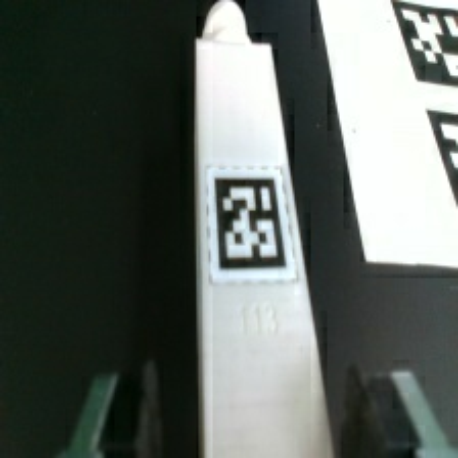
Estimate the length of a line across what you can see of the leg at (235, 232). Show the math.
Real span ≈ 3.0 cm
Edges: (196, 236), (298, 226)
Span in pixels = √((298 - 196)² + (236 - 226)²) = 102 px
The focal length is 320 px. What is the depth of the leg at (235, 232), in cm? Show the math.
Depth = focal length × real span / span in pixels = 320 × 3.0 / 102 = 9.4 cm
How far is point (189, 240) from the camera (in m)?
0.129
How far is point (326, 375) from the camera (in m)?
0.115
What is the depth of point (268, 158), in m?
0.106
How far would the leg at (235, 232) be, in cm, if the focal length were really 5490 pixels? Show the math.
Depth = focal length × real span / span in pixels = 5490 × 3.0 / 102 = 161.5 cm
